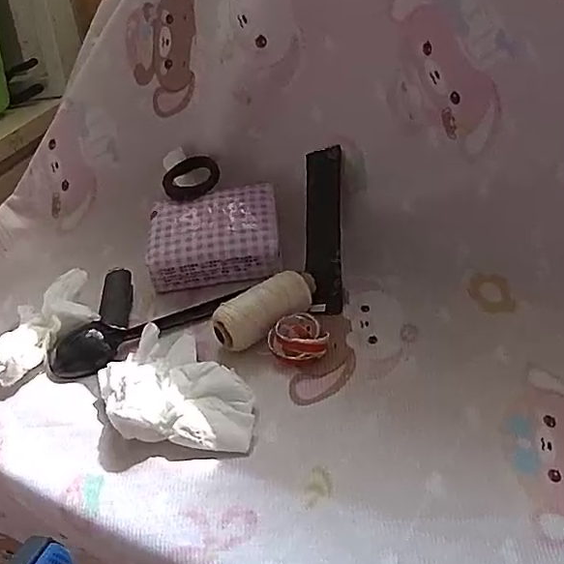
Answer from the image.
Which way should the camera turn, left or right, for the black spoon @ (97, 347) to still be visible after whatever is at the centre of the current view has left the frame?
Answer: left
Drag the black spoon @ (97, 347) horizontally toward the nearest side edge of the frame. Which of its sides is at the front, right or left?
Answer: left
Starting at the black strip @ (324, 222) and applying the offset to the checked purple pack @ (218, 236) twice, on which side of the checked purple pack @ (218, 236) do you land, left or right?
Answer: left
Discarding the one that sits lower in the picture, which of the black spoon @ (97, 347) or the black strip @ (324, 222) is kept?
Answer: the black strip
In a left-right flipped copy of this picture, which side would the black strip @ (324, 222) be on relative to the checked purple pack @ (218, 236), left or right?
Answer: left
